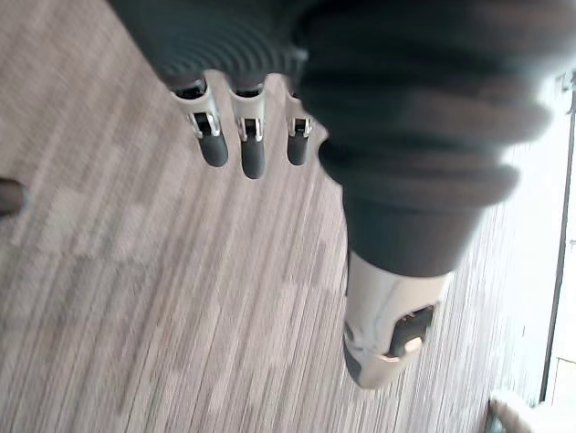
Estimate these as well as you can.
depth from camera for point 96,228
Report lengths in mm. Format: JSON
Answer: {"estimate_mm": 490}
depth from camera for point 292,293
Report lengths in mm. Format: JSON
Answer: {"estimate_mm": 750}
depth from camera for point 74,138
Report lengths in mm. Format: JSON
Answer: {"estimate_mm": 472}
